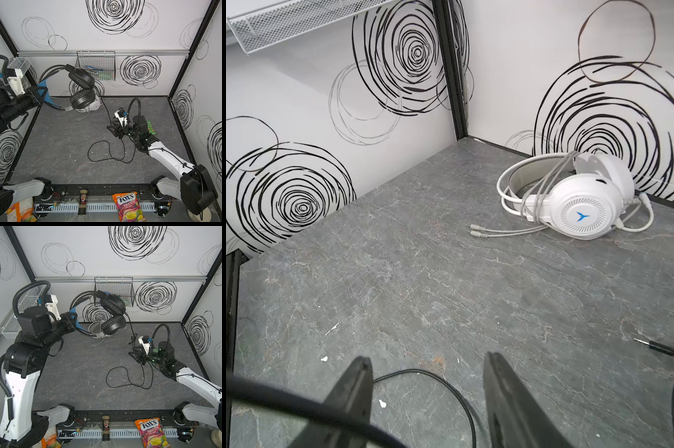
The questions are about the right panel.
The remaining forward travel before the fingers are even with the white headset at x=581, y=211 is 10.7 inches.
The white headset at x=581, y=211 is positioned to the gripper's right.
